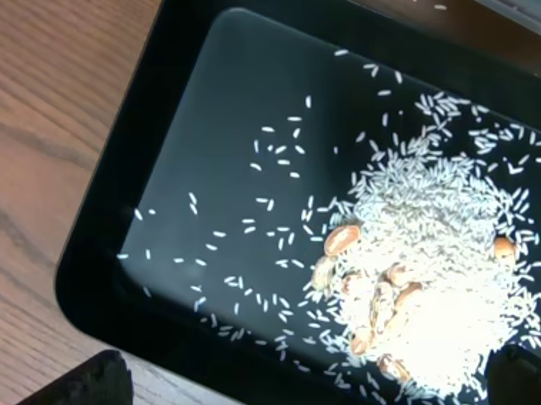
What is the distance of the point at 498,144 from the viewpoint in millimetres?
234

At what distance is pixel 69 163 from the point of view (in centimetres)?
26.4

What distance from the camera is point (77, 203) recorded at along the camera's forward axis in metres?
0.264

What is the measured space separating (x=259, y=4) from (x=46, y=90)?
0.415 ft

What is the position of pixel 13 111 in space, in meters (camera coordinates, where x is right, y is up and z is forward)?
(-0.142, 0.050, 0.267)

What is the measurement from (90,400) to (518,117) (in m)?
0.231

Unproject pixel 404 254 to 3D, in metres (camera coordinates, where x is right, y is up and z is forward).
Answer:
(0.069, -0.027, 0.234)

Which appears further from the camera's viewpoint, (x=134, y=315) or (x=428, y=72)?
(x=134, y=315)

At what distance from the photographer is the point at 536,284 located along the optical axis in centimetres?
23.3

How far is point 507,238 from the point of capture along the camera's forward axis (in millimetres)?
233

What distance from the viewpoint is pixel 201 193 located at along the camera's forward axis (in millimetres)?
252

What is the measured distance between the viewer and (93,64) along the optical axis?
26.1 centimetres

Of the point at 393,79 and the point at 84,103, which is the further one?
the point at 84,103

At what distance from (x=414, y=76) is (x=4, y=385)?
284 mm

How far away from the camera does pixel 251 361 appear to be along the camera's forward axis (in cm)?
24.7

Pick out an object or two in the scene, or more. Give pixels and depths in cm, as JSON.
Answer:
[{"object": "black tray", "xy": [144, 166], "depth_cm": 25.1}]

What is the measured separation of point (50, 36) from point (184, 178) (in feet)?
0.357

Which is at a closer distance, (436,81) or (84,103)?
(436,81)
